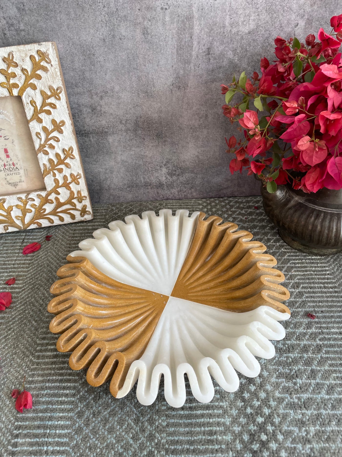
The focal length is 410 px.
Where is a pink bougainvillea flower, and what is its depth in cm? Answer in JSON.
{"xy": [297, 128], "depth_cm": 50.6}
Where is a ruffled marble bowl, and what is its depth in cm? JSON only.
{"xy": [168, 306], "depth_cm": 58.1}
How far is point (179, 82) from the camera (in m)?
0.671
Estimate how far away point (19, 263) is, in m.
0.673
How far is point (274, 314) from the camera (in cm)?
51.2
